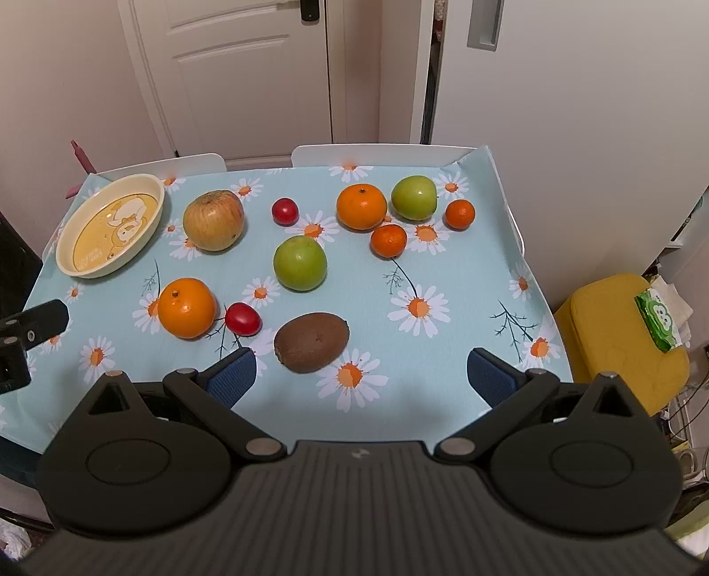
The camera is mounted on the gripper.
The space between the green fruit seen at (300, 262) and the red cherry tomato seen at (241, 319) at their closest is 1.5 inches.
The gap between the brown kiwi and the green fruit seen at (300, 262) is 1.6 inches.
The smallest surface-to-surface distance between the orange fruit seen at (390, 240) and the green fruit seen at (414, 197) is 1.4 inches.
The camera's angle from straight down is 33°.
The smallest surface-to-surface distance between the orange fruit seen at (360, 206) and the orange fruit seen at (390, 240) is 0.8 inches.
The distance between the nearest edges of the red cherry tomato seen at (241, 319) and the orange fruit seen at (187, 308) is 0.4 inches.
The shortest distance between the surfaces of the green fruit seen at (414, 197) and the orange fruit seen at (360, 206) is 0.5 inches.
